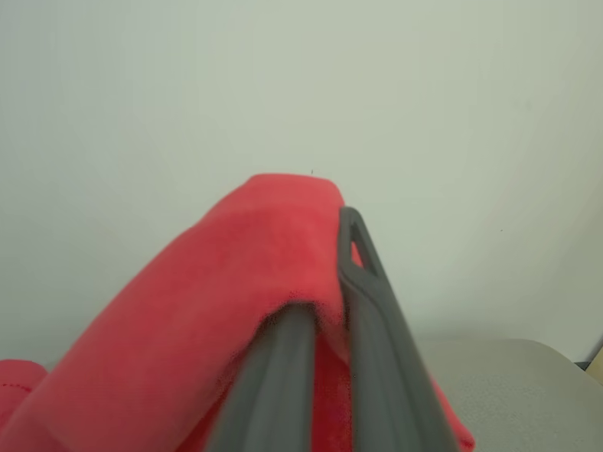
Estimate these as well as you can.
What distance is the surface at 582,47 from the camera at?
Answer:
Along the camera's viewing axis, the surface at 582,47 is 74.8 centimeters out.
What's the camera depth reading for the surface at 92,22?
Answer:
The distance between the lens and the surface at 92,22 is 52.6 centimeters.
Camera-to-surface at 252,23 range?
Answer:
The surface at 252,23 appears at a camera distance of 57.6 centimeters.
